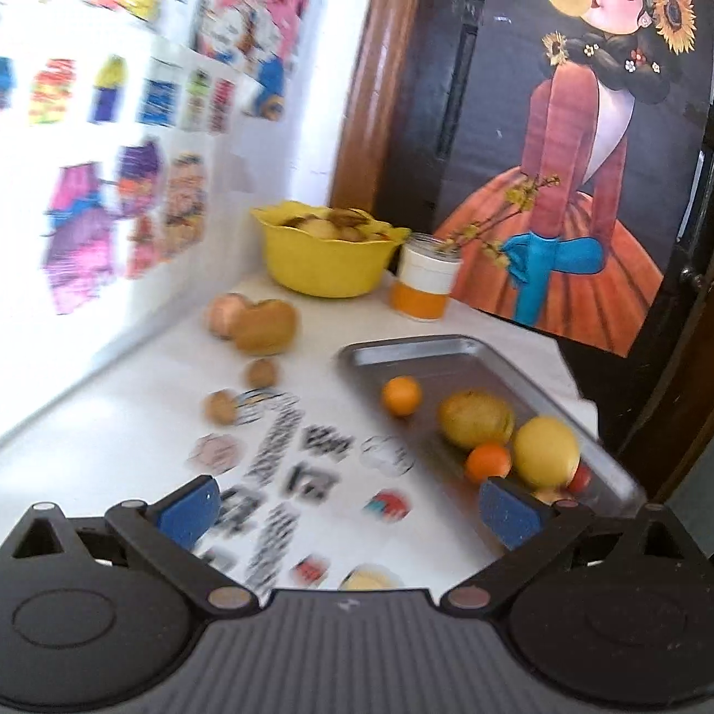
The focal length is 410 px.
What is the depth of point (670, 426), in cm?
76.8
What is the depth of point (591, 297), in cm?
80.7
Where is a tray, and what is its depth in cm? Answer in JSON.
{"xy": [445, 363], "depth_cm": 44.5}
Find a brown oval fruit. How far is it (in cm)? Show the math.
Pixel: (222, 402)
Opposite edges: (220, 391), (220, 424)
Size in pixels = 424 − 391 = 33 px
Physical size ≈ 2.5 cm
Depth = focal length × physical size / size in pixels = 410 × 2.5 / 33 = 31.1 cm
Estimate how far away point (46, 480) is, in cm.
19.8
